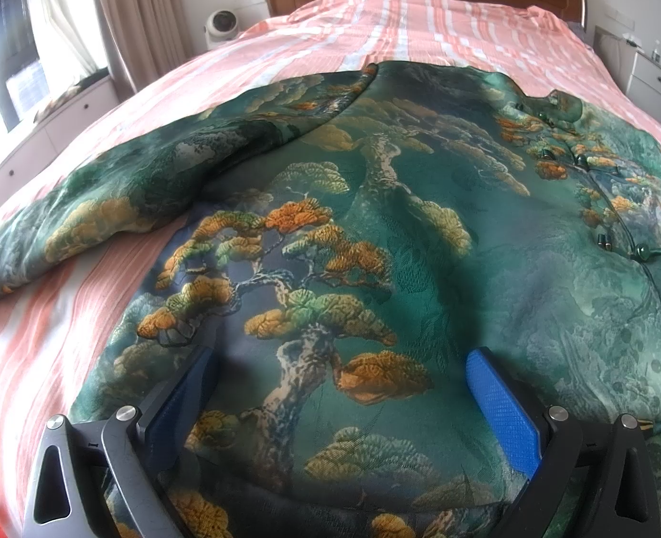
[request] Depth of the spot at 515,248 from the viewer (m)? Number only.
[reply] 0.120
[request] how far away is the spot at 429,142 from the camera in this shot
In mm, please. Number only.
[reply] 177
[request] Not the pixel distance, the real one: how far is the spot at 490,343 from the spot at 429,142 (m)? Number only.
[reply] 0.140
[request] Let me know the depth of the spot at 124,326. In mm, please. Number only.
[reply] 106
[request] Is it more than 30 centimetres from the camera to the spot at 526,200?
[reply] nope
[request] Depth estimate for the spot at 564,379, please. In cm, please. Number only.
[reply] 7.9
